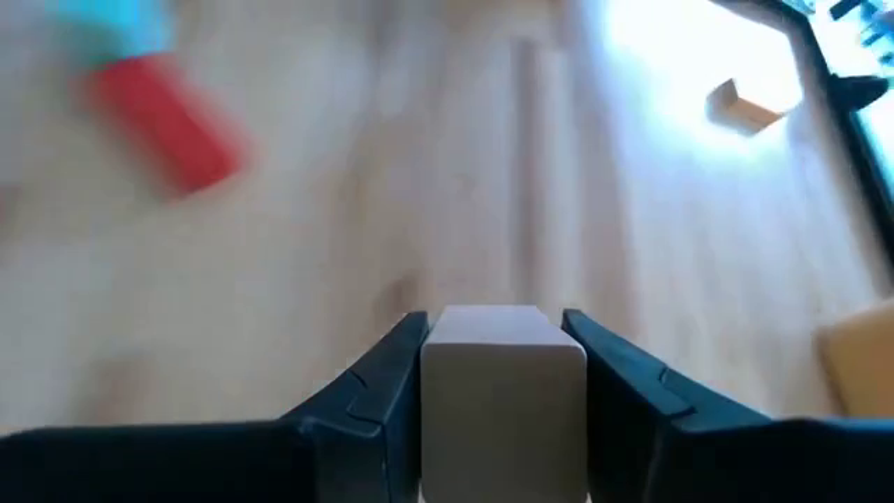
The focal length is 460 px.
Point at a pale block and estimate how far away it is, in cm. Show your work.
Pixel: (503, 398)
Endpoints: (422, 404), (585, 404)
Size in the image = 585 - 422 = 163 px
Physical size ≈ 2.9 cm
Depth = focal length · physical size / size in the image = 460 · 2.9 / 163 = 8.2 cm
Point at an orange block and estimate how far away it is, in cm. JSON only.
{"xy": [748, 104], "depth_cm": 41.9}
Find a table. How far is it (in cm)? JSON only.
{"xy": [421, 183], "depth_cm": 24.8}
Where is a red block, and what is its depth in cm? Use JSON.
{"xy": [165, 123], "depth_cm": 18.9}
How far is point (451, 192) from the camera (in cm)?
25.4
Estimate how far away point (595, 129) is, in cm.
32.6
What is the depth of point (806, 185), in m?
0.424
